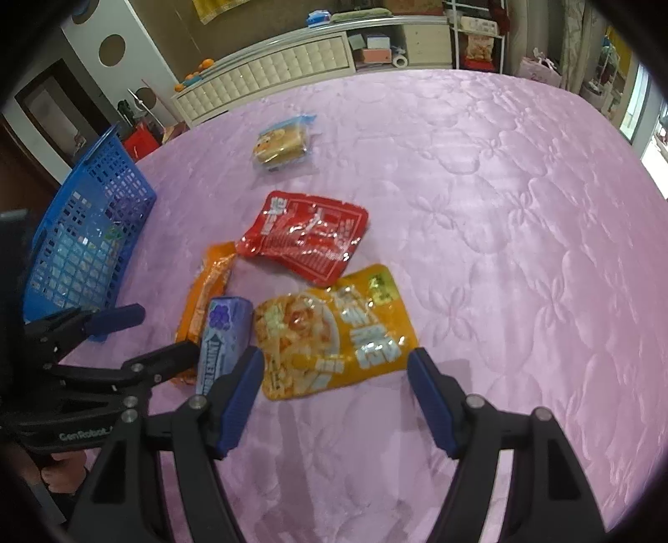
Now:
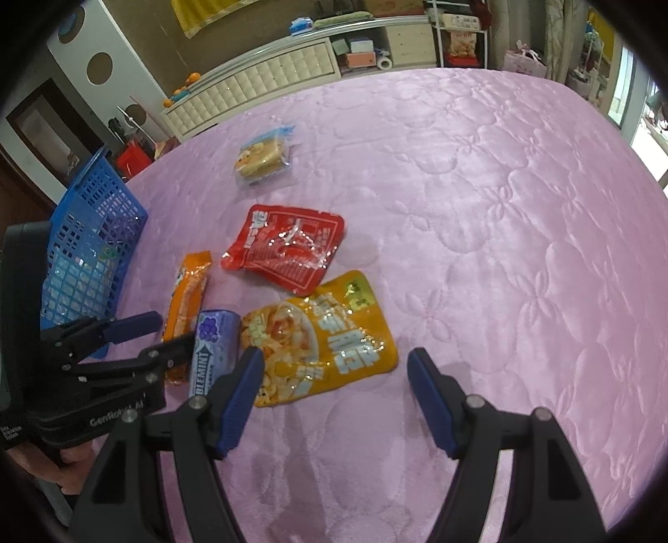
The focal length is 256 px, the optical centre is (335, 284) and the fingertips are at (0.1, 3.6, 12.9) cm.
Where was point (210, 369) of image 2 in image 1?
[221, 358]
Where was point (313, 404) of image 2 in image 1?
[330, 398]
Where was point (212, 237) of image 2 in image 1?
[227, 222]
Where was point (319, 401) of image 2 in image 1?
[337, 395]
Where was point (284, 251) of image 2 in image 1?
[304, 240]
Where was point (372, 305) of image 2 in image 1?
[395, 300]
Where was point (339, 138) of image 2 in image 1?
[361, 130]
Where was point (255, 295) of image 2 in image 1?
[273, 283]
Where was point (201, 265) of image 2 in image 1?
[224, 257]
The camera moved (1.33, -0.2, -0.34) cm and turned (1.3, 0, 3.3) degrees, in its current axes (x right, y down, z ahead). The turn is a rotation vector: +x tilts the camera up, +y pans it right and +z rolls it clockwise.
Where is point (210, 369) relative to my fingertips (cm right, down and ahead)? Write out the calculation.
Same point in image 1: (221, 358)
Lens distortion: too large to triangulate
Estimated depth ~ 13.6 cm
Right of the camera ~ -7.6 cm
Down from the camera ~ 5.2 cm
Offset = (right, down, depth) - fingertips = (-7.6, 5.2, 13.6) - (0.1, 3.6, 12.9) = (-7.7, 1.6, 0.7) cm
Between the fingers? no
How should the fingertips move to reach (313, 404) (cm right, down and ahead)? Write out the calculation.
Same point in image 1: (330, 398)
Lens distortion: too large to triangulate
Estimated depth ~ 12.9 cm
Right of the camera ~ -1.2 cm
Down from the camera ~ 6.6 cm
Offset = (right, down, depth) - fingertips = (-1.2, 6.6, 12.9) - (0.1, 3.6, 12.9) = (-1.3, 3.0, 0.0) cm
Between the fingers? no
